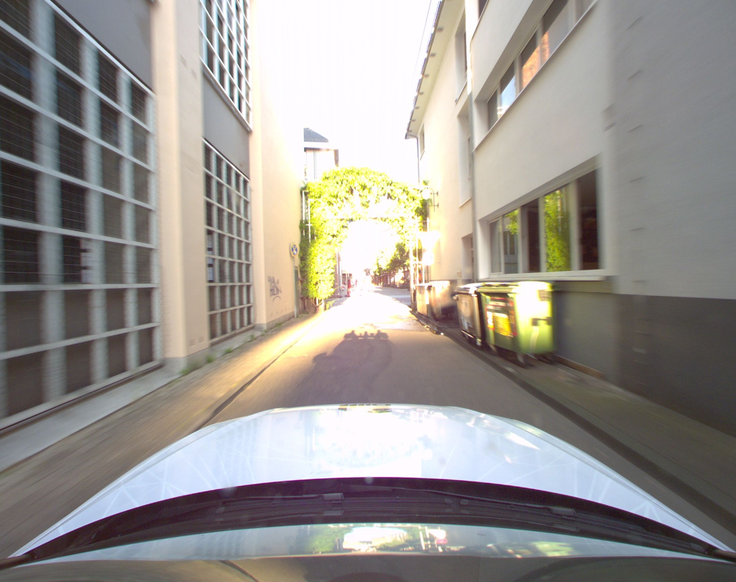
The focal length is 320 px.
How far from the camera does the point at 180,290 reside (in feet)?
16.8

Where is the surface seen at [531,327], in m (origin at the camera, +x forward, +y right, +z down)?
(5.11, 2.54, 0.55)

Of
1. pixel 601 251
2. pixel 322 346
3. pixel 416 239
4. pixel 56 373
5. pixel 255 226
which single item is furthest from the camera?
pixel 416 239

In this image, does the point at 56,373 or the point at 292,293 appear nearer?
the point at 56,373

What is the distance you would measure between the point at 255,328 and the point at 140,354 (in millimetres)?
4751

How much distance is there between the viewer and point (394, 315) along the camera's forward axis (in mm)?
14073

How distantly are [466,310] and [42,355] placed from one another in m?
6.54

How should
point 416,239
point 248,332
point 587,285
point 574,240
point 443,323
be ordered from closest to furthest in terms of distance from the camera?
point 587,285
point 574,240
point 248,332
point 443,323
point 416,239

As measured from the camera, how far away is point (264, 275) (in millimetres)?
9596

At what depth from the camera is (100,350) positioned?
155 inches

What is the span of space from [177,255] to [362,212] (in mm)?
11321

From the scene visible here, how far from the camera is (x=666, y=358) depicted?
338cm

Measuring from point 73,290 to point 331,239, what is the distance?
40.9 ft

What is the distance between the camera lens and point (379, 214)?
1571cm

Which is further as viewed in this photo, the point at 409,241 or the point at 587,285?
the point at 409,241

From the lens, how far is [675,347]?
10.8ft

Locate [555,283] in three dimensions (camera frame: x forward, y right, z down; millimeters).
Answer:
(5126, 2930, -118)

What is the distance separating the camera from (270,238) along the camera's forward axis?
33.7 feet

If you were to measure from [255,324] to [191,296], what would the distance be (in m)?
4.29

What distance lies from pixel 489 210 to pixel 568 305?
12.2 ft

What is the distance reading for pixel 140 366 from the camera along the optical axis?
186 inches

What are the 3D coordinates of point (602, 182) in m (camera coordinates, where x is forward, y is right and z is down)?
(4.20, 3.03, -1.39)

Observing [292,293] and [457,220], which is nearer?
[457,220]
